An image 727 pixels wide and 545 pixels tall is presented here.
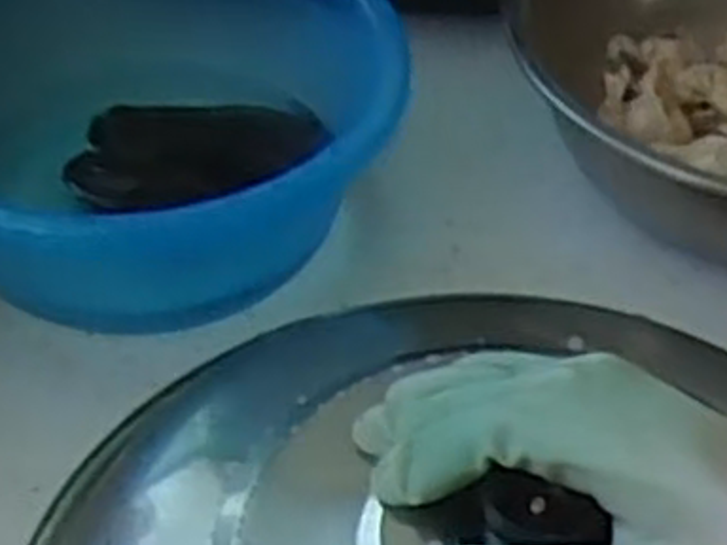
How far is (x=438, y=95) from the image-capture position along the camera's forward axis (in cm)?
69.4

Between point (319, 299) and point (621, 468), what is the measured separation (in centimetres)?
24.0

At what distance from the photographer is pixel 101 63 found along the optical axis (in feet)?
2.254

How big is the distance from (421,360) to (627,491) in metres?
0.134

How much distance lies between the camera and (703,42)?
73.2cm

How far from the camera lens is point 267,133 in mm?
648

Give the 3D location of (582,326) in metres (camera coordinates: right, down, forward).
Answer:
(0.095, 0.023, 0.561)

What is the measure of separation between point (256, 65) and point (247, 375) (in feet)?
0.684

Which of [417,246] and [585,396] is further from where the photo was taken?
[417,246]

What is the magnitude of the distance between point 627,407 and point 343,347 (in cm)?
16.3

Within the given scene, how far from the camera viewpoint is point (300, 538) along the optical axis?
1.441 feet

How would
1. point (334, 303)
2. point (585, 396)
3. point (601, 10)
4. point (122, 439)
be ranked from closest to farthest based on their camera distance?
point (585, 396)
point (122, 439)
point (334, 303)
point (601, 10)

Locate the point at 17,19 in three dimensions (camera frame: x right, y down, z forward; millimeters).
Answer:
(-173, -126, 670)

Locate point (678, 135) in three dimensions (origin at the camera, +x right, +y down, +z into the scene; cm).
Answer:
(15.2, -6.6, 63.3)

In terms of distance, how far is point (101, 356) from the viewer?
574 millimetres

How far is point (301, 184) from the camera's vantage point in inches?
20.64

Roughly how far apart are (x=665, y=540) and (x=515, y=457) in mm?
52

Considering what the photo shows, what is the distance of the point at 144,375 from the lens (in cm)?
56.2

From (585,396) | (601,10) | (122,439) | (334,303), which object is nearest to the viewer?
(585,396)

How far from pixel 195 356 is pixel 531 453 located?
21.9cm

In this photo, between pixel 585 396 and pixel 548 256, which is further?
pixel 548 256

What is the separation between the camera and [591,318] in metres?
0.562

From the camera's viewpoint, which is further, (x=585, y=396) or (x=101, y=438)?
(x=101, y=438)
